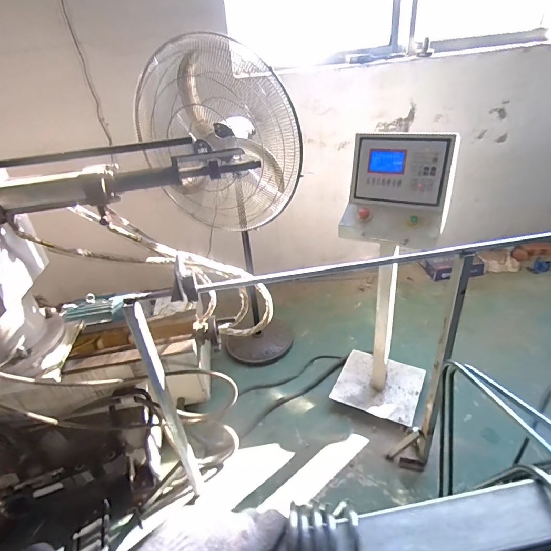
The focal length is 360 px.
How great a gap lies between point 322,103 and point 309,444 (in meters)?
1.935

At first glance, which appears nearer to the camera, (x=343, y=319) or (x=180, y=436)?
(x=180, y=436)

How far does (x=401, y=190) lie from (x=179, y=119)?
0.933 meters

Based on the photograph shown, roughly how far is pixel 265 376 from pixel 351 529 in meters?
1.811

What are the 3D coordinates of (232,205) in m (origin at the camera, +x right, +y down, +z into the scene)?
(-0.202, -0.332, 1.715)

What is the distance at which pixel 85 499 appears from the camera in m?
1.450

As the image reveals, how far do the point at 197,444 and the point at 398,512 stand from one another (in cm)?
148.6

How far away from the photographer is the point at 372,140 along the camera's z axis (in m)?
1.335

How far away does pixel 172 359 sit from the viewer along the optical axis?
4.640 ft

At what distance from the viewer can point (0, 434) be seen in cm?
148.7

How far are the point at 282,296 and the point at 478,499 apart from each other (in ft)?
7.067

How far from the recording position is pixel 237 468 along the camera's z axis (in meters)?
1.595

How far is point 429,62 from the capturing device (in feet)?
7.269

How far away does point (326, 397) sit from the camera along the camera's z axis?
1.848 metres

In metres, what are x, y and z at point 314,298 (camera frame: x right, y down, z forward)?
(0.284, 0.163, 2.586)

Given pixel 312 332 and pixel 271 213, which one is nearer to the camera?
pixel 271 213

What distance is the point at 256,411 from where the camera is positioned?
182.2 cm

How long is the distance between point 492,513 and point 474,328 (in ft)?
7.878

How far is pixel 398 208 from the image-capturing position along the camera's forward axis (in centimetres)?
133.2

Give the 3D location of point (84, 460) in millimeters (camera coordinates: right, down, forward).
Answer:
(-824, 799, 1563)

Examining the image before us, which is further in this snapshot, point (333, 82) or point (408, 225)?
point (333, 82)

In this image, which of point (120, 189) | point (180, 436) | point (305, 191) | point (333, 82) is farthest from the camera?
point (305, 191)

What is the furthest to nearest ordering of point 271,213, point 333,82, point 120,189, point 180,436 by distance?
point 333,82 → point 271,213 → point 180,436 → point 120,189
